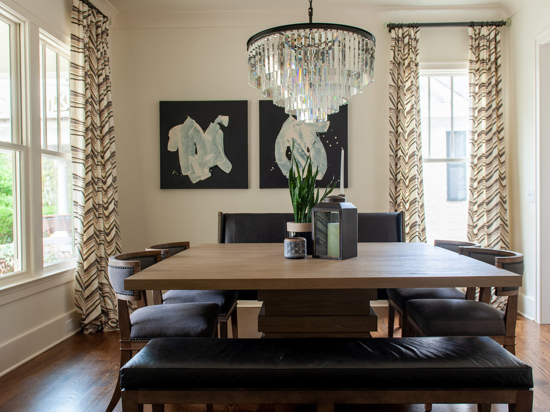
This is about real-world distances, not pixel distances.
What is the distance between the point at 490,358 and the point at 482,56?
133 inches

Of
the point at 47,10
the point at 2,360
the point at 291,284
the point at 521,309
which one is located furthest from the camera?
the point at 521,309

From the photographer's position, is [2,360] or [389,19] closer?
[2,360]

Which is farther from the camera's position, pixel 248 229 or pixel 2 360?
pixel 248 229

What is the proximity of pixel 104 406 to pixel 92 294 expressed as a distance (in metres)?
1.37

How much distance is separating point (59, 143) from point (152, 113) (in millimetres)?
996

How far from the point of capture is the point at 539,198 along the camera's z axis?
334 centimetres

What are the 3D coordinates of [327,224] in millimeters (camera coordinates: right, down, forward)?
(241, 84, 1769)

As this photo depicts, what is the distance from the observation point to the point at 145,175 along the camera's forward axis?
392 centimetres

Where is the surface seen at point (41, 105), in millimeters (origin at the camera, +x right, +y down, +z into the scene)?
(-1832, -790, 3000)

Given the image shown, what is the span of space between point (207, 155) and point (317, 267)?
2.54 m

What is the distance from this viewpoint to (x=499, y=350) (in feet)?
4.55

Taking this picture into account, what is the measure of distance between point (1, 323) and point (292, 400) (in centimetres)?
216

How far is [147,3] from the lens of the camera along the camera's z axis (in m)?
3.64

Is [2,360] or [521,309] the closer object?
[2,360]

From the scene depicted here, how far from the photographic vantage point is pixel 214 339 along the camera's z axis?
5.06 feet

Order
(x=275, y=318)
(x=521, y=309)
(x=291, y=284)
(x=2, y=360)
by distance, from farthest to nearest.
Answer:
(x=521, y=309)
(x=2, y=360)
(x=275, y=318)
(x=291, y=284)

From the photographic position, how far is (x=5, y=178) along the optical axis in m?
2.59

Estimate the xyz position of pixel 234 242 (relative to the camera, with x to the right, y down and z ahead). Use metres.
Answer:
(-0.36, 0.32, 3.34)

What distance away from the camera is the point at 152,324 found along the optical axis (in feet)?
5.90

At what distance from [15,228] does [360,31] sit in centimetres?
260

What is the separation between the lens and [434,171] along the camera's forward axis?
4014 mm

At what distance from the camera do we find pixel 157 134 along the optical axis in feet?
12.8
